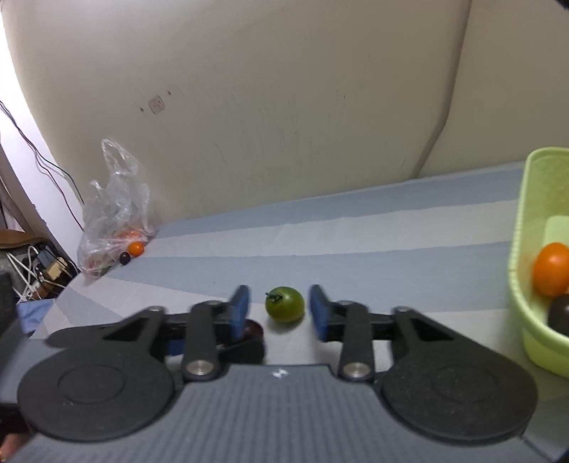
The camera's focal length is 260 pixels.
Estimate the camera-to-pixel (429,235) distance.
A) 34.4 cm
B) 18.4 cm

B

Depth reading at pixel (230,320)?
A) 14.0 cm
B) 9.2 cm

B

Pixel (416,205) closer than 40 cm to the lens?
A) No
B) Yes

B

